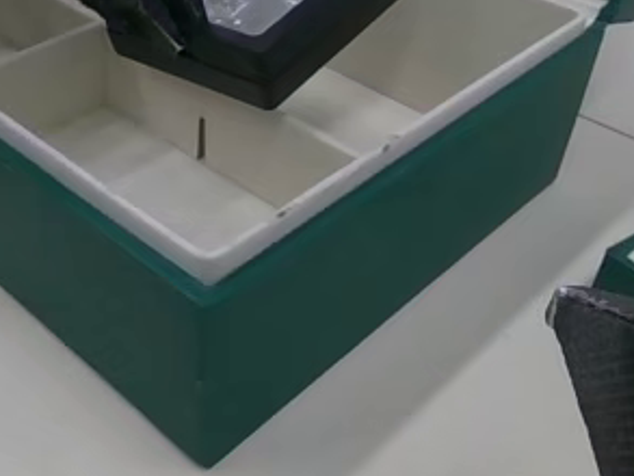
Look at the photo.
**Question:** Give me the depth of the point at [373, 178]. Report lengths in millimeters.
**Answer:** Approximately 201 millimeters.

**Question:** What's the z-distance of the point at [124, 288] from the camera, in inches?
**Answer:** 7.3 inches.

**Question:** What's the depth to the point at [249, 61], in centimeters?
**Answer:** 23.4 centimeters or so.

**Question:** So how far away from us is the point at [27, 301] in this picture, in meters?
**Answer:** 0.228 meters.

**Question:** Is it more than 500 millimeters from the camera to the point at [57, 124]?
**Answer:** No.

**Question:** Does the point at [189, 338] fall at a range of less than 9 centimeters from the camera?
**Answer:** No.

